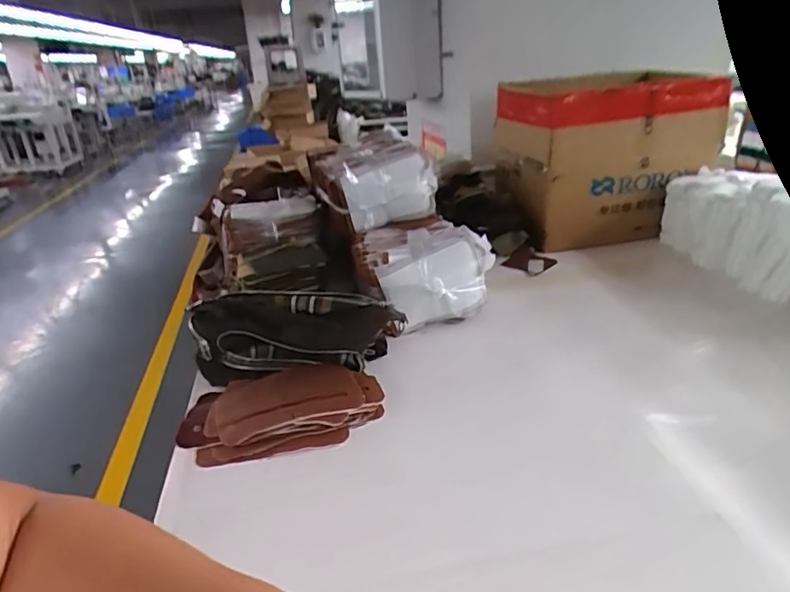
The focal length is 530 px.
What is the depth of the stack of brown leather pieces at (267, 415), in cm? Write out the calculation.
Edges: (177, 432), (384, 393)
Physical size: about 28.8 cm
Size in the image = sqrt((384 - 177)^2 + (432 - 393)^2) = 211 px
Distance from the camera = focal length * physical size / size in the image = 530 * 28.8 / 211 = 72.3 cm
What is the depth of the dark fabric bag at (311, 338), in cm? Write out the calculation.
Edges: (196, 343), (406, 319)
Physical size: about 32.7 cm
Size in the image = sqrt((406 - 196)^2 + (343 - 319)^2) = 211 px
Distance from the camera = focal length * physical size / size in the image = 530 * 32.7 / 211 = 82.1 cm
